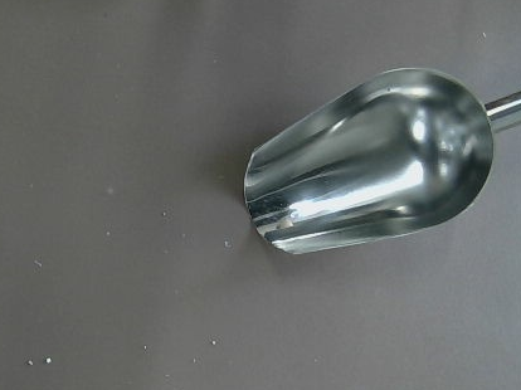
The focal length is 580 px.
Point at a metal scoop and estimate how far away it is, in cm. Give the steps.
Location: (373, 162)
Edges: (402, 69), (472, 200)
Apparent size = √((472 − 402)² + (200 − 69)²) = 149 px
Actual size ≈ 8.8 cm
Distance = focal length × actual size / apparent size = 580 × 8.8 / 149 = 34.3 cm
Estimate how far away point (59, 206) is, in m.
0.368
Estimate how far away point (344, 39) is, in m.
0.385
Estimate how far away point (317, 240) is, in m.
0.357
